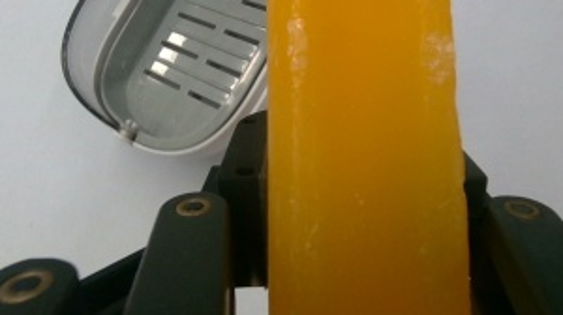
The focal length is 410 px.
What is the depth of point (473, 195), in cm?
8.0
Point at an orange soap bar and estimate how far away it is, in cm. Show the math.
Location: (370, 306)
Edge pixels: (268, 156), (459, 154)
Span in the image = √((459 − 268)² + (156 − 154)²) = 191 px
Real span ≈ 3.5 cm
Depth = focal length × real span / span in the image = 410 × 3.5 / 191 = 7.5 cm
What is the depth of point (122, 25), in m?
0.193
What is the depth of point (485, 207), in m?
0.078
